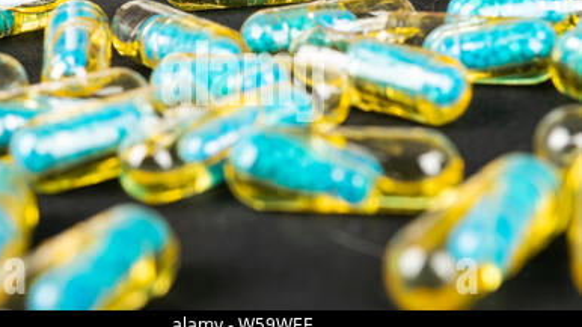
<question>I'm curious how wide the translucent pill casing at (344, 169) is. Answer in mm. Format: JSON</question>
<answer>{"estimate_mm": 7}</answer>
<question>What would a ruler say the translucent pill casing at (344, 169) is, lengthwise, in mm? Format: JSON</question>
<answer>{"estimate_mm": 19}</answer>
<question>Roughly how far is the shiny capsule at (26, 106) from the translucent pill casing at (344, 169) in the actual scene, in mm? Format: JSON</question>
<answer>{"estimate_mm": 29}</answer>
